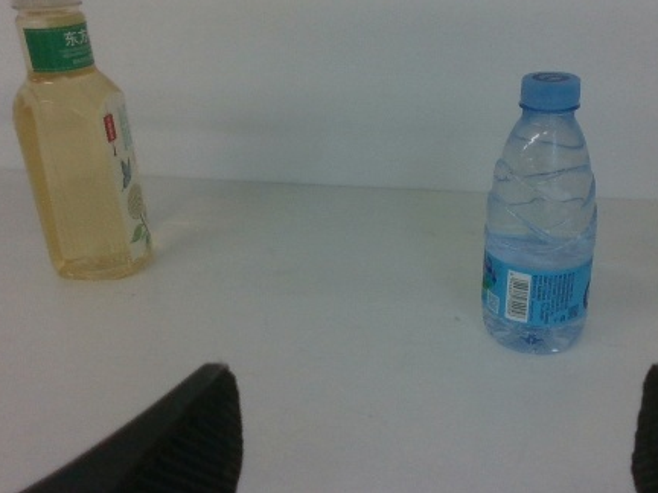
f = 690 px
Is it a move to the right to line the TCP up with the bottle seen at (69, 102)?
no
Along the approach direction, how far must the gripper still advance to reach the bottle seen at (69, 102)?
34.4 centimeters
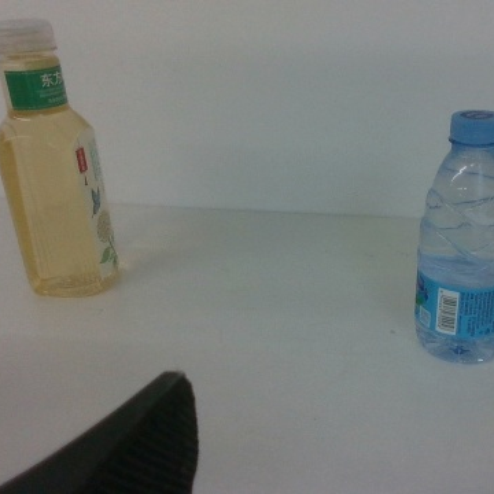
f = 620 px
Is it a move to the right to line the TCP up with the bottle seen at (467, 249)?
yes
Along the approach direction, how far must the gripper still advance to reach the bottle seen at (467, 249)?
26.1 centimeters
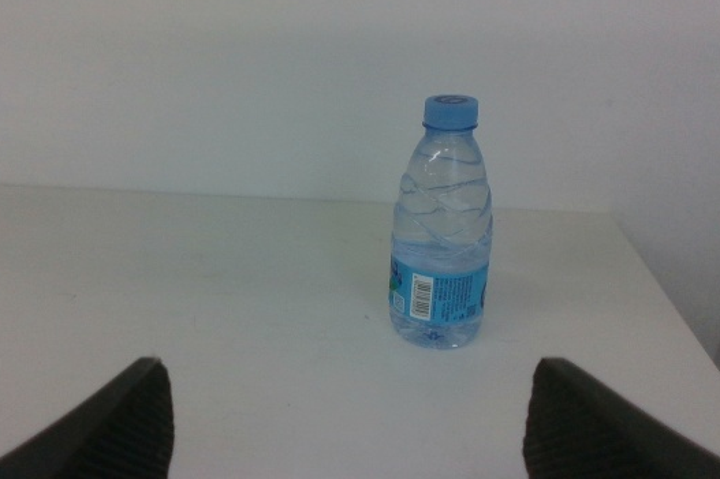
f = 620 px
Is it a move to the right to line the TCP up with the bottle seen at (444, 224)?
yes
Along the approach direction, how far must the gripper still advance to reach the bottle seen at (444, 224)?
26.0 centimeters
